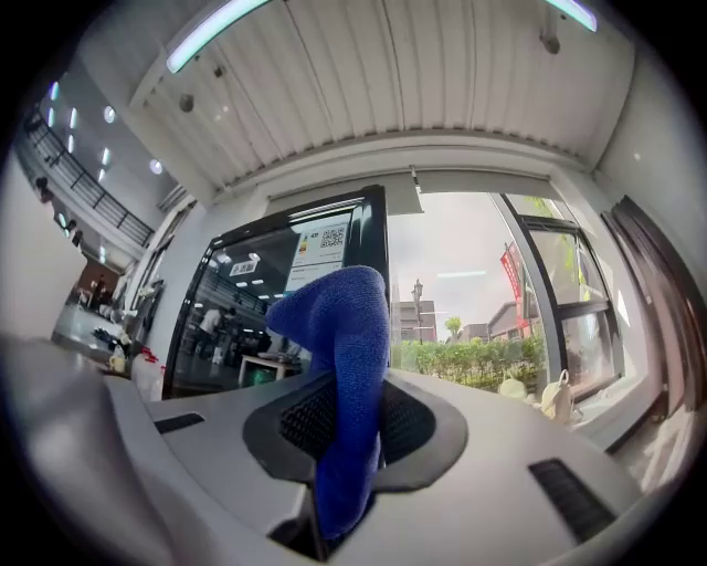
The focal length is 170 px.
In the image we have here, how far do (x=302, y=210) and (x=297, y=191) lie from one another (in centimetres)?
197.6

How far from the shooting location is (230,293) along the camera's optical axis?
205 millimetres

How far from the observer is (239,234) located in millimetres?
263

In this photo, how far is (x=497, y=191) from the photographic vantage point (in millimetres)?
1180

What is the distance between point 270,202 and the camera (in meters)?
1.881

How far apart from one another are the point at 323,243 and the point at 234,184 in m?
2.751

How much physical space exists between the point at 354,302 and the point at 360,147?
1.980 m

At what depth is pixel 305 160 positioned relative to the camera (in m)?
1.574

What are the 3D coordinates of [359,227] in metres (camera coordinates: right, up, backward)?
(0.001, 0.066, -0.183)

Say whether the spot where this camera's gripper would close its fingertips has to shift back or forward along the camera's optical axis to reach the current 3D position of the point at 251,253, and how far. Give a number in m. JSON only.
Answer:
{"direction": "forward", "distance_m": 0.118}

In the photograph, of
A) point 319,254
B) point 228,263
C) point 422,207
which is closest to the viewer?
point 319,254

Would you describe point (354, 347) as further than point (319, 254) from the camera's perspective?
No

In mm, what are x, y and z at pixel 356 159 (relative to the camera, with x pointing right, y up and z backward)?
(-26, 1302, -1485)

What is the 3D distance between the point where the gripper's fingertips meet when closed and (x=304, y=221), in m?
0.194

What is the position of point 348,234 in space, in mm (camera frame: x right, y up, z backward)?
(-12, 57, -184)

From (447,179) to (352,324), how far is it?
73.61 inches

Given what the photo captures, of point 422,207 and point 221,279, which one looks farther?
point 422,207

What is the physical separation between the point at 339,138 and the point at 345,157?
304 mm

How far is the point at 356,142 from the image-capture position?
1452mm

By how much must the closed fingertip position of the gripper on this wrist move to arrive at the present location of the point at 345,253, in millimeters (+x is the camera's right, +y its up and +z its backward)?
(-7, 87, -67)

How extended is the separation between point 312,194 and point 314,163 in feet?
1.202

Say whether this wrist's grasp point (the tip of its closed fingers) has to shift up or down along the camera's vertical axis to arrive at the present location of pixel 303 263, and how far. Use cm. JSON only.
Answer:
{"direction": "up", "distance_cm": 7.8}

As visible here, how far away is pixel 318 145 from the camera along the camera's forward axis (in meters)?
1.581

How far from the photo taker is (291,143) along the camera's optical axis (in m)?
1.531

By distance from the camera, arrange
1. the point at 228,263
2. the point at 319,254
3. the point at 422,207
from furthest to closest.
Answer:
the point at 422,207
the point at 228,263
the point at 319,254

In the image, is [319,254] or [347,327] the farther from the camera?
[319,254]

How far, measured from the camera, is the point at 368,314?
0.087m
